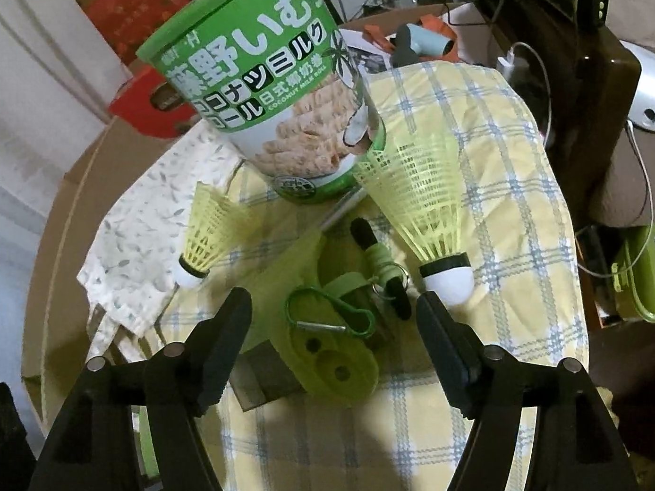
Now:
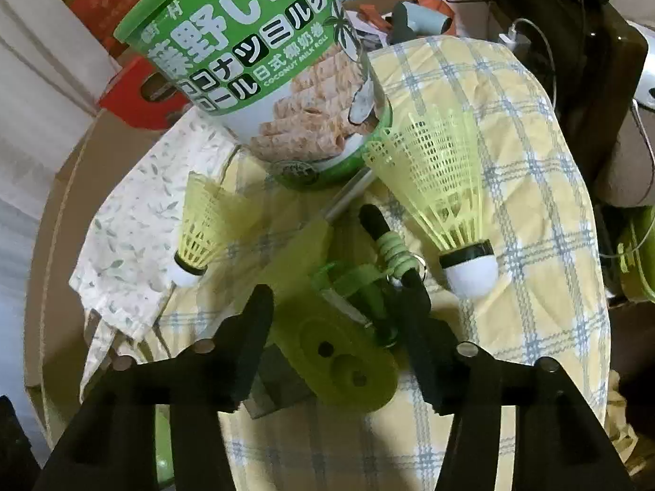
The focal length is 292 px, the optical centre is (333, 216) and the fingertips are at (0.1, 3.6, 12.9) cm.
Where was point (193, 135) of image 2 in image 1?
[201, 146]
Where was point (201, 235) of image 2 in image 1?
[205, 240]
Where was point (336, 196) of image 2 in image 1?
[330, 210]
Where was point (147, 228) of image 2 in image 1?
[154, 232]
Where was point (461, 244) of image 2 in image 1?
[439, 255]
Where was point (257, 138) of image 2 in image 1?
[260, 154]
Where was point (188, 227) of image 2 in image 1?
[194, 232]
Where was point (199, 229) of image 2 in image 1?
[204, 234]
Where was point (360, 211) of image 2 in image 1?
[351, 224]
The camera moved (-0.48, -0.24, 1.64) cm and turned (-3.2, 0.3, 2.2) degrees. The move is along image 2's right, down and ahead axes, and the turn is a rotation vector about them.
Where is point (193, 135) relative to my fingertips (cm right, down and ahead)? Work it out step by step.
In image 1: (201, 146)
Lens distortion: too large to triangulate
Estimated depth ≈ 26.5 cm
Right of the camera ≈ -14.3 cm
Down from the camera ≈ -8.3 cm
Offset = (right, down, depth) - fingertips = (-14.3, -8.3, 26.5) - (0.1, 3.6, 12.9) = (-14.4, -11.9, 13.6) cm
Between the fingers? no
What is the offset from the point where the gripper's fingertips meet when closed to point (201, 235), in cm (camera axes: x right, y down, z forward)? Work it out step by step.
In image 1: (205, 240)
Lens distortion: small
Without the rotation = (205, 240) rotated by (3.2, -0.3, -2.2) degrees = (204, 229)
Parallax in y = 229 - 235 = -6 px, too small to triangulate
Estimated depth ≈ 17.5 cm
Right of the camera ≈ -8.6 cm
Down from the camera ≈ 1.2 cm
Offset = (right, down, depth) - fingertips = (-8.6, 1.2, 17.5) - (0.1, 3.6, 12.9) = (-8.7, -2.4, 4.6) cm
Between the fingers? no
